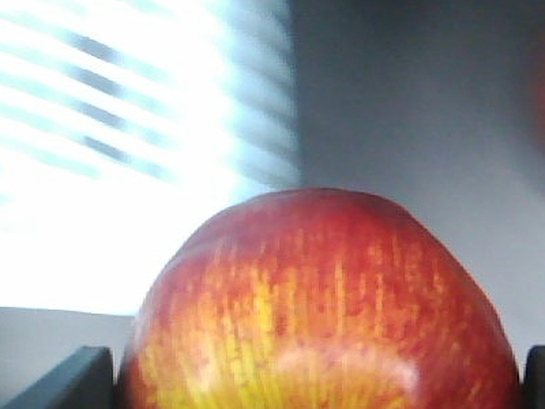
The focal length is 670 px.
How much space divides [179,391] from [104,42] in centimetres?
27.0

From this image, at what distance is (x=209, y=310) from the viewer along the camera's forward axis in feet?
0.34

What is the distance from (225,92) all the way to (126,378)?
220 mm

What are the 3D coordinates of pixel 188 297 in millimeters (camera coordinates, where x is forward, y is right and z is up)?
(109, -13, -15)

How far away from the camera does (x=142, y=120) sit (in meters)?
0.34

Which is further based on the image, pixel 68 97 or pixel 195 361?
pixel 68 97

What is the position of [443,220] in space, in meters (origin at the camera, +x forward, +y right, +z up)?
(0.339, 0.086, -0.008)

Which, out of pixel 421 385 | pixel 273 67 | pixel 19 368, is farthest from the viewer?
pixel 19 368

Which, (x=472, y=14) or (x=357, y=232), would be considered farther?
(x=472, y=14)

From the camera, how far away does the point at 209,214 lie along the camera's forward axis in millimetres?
321

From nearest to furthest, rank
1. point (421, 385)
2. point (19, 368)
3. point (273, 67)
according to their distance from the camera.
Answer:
point (421, 385) → point (273, 67) → point (19, 368)

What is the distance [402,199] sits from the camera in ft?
1.14

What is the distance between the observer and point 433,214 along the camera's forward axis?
34.1cm

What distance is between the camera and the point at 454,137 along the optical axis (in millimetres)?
339

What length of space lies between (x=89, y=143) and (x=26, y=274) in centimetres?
7.2

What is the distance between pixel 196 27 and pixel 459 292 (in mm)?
244

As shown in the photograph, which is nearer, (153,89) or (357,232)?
(357,232)

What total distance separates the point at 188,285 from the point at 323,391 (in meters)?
0.03

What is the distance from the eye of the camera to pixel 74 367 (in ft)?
0.35

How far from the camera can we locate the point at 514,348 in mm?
323

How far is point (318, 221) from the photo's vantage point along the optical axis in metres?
0.12

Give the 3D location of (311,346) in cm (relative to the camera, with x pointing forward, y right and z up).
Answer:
(9.7, 0.6, -2.0)

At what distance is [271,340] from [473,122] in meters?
0.27
